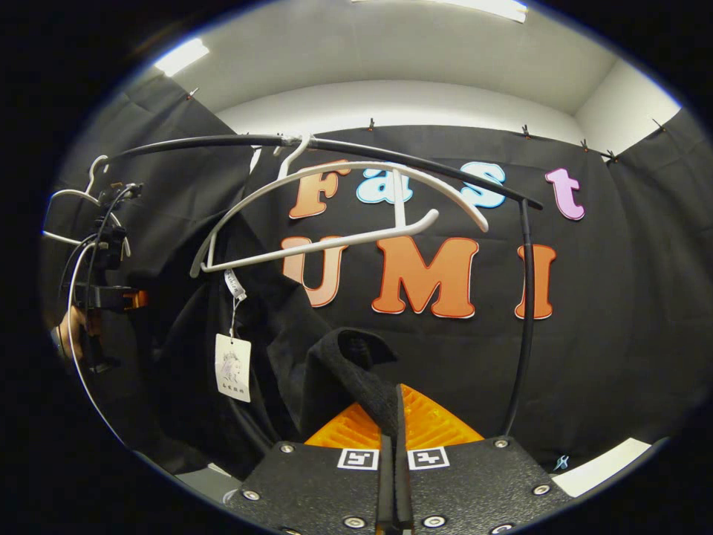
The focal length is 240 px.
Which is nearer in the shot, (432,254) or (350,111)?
(432,254)

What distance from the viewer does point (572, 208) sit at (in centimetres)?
66.3

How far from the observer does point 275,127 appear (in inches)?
55.29

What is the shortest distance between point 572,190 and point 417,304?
915 mm

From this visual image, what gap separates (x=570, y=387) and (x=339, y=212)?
134.3cm

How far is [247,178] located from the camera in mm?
1169

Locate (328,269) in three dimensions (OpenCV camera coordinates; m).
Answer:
(-0.116, 0.009, 0.983)

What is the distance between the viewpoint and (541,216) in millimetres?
718

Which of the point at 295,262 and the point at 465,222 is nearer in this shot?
the point at 465,222

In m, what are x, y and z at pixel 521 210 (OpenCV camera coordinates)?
(0.303, -0.124, 0.355)

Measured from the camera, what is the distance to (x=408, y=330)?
819 mm

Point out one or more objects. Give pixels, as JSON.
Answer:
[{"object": "white hanger", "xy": [348, 215]}]

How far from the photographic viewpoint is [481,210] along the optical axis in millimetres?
812

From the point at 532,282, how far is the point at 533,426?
0.884 metres

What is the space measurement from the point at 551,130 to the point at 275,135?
1.599 m

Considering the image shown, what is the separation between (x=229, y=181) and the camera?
104.8 cm

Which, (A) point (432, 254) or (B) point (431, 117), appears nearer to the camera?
(A) point (432, 254)

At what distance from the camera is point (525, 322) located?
12.60 inches
